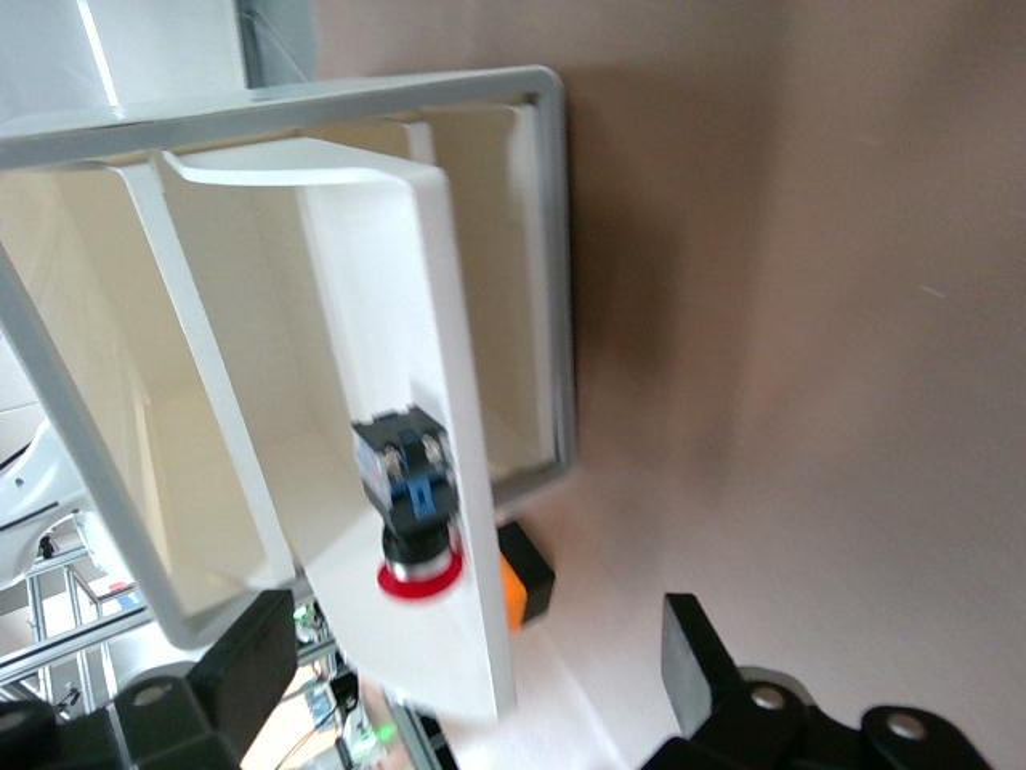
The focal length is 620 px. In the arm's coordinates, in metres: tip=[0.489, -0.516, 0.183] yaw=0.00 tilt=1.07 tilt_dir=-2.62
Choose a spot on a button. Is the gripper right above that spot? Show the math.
Button: pixel (407, 501)
Going straight down, the gripper lands at: (884, 411)
Gap right in the picture ≈ -0.093 m
Gap up in the picture ≈ -0.032 m
Picture right, in the arm's axes = (cos(yaw), sin(yaw)) = (cos(0.00), sin(0.00)) = (1.000, 0.000)
Picture up, in the arm's axes = (-sin(yaw), cos(yaw)) = (0.000, 1.000)
Move = gap right × picture right + gap up × picture up = -0.093 × (1.000, 0.000) + (-0.032) × (0.000, 1.000) = (-0.093, -0.032) m
Target = tip + move = (0.489, -0.516) + (-0.093, -0.032) = (0.396, -0.548) m
Length of the move = √((-0.093)² + (-0.032)²) = 0.098 m
Lined up (within 0.02 m)? 0.098 ≥ 0.02, so no
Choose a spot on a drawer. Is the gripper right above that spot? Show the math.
Drawer: pixel (456, 401)
Going straight down, the gripper lands at: (884, 411)
Gap right in the picture ≈ -0.065 m
Gap up in the picture ≈ 0.026 m
Picture right, in the arm's axes = (cos(yaw), sin(yaw)) = (cos(0.00), sin(0.00)) = (1.000, 0.000)
Picture up, in the arm's axes = (-sin(yaw), cos(yaw)) = (0.000, 1.000)
Move = gap right × picture right + gap up × picture up = -0.065 × (1.000, 0.000) + 0.026 × (0.000, 1.000) = (-0.065, 0.026) m
Target = tip + move = (0.489, -0.516) + (-0.065, 0.026) = (0.424, -0.490) m
Length of the move = √((-0.065)² + 0.026²) = 0.070 m
Lined up (within 0.02 m)? 0.070 ≥ 0.02, so no
